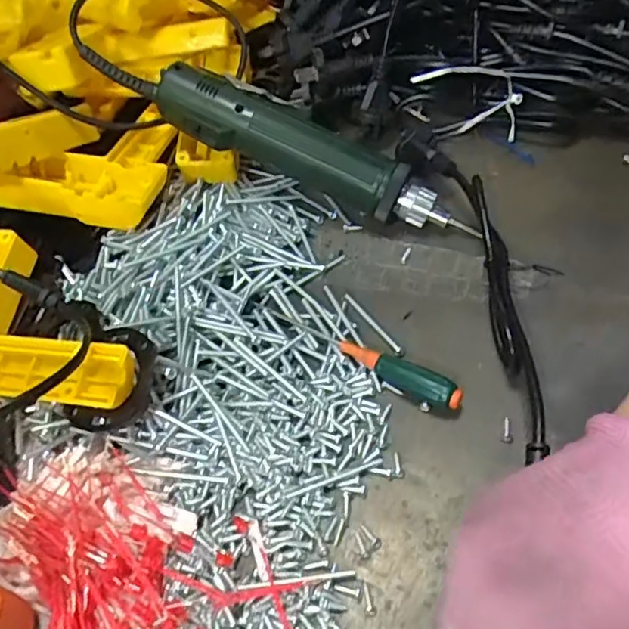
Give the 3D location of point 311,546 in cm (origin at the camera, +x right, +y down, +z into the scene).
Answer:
(-0.1, 11.6, 29.5)

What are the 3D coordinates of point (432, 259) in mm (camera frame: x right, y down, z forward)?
(80, -37, 399)

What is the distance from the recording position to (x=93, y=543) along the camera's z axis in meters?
0.279

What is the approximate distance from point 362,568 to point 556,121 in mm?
355

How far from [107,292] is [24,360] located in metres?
0.063

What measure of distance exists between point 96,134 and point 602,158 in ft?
1.259

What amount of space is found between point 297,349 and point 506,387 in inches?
4.91

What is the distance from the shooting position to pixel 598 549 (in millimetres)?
185

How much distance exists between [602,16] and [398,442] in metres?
0.363

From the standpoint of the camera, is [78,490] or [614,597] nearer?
[614,597]

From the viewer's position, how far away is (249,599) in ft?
0.917

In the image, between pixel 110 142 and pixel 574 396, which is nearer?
pixel 574 396

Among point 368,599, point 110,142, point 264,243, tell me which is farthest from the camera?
point 110,142

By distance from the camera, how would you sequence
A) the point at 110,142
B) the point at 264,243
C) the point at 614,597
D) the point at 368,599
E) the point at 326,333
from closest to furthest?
1. the point at 614,597
2. the point at 368,599
3. the point at 326,333
4. the point at 264,243
5. the point at 110,142

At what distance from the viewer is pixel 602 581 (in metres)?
0.180

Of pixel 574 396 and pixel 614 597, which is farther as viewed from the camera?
pixel 574 396

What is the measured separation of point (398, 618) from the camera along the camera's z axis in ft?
0.900

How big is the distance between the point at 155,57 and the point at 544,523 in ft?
1.441

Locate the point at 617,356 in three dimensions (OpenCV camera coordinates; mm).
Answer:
(173, 24, 337)

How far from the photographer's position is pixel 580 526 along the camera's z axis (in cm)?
19.1

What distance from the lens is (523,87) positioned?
440mm

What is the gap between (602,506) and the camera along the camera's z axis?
0.630ft

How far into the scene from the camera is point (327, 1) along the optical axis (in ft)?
1.612
